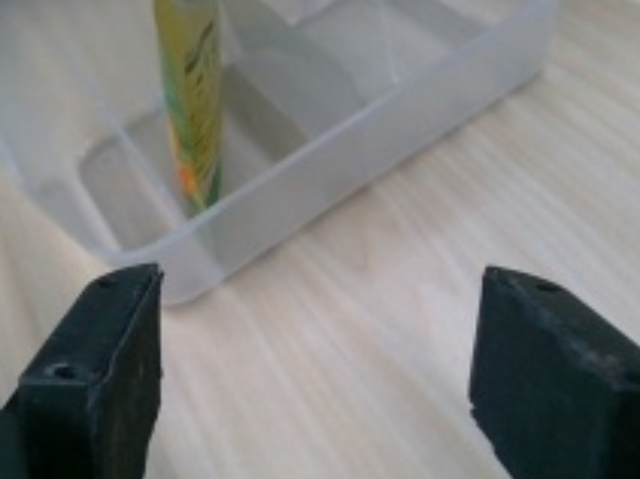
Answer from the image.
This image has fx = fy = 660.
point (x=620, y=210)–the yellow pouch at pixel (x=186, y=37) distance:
176mm
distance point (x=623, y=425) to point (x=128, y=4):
303mm
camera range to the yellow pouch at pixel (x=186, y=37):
204mm
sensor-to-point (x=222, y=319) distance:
267mm
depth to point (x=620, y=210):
266mm
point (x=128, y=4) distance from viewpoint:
315mm
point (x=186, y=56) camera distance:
208mm
